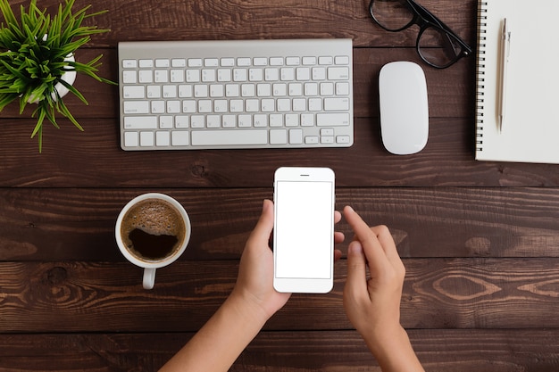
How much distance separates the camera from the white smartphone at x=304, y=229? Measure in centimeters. 86.2 cm
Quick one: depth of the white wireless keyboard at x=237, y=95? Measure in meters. 0.928 m
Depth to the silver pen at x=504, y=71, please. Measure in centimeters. 92.5 cm
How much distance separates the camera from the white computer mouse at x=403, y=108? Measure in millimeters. 924 mm
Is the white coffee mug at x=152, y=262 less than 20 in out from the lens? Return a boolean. false
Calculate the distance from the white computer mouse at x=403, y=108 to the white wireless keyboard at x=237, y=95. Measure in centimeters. 20.1 cm
